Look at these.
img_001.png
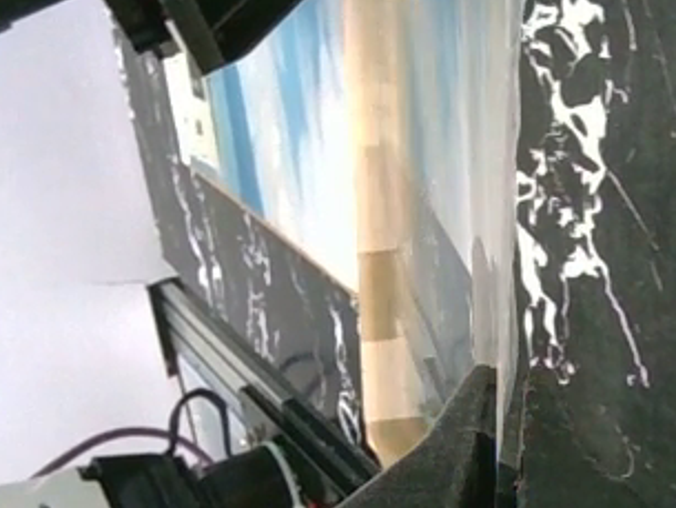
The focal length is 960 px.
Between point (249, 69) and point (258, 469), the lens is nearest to point (249, 69).
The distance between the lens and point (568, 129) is 0.31 metres.
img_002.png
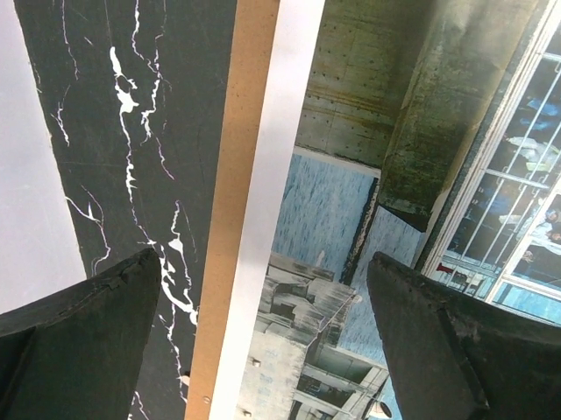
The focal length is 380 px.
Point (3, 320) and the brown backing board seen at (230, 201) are 0.10 metres apart.
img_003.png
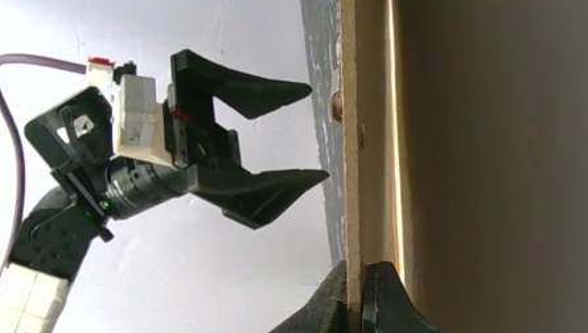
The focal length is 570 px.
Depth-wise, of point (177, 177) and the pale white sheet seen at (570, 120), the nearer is the pale white sheet seen at (570, 120).
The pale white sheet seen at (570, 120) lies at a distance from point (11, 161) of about 0.87 metres.
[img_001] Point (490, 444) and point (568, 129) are 0.21 metres apart.
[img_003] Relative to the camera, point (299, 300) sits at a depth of 0.99 metres.
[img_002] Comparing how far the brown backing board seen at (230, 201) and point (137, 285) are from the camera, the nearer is point (137, 285).
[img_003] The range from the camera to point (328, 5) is 0.65 metres.
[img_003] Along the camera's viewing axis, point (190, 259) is 0.96 metres out.
